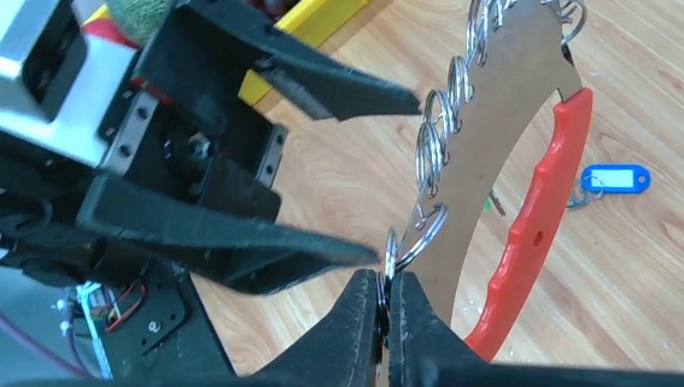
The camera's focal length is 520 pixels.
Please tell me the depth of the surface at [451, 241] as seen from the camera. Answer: 156 mm
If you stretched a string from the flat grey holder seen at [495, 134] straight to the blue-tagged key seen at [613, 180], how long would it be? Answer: 272 mm
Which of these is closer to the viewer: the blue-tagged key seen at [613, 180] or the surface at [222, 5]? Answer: The surface at [222, 5]
